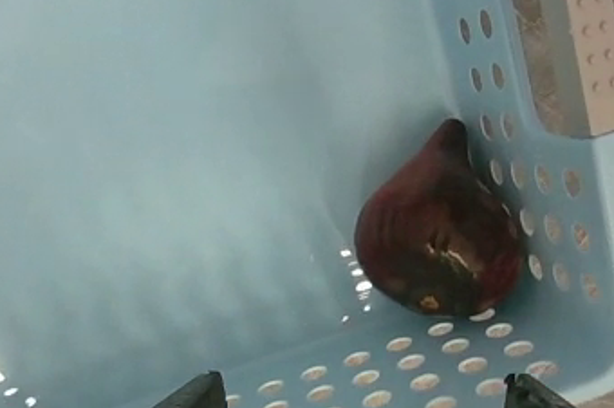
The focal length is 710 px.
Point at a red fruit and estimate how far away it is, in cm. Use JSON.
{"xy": [437, 237], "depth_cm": 20.6}
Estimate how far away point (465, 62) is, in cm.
21.9
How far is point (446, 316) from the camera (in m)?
0.23
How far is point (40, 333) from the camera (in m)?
0.23
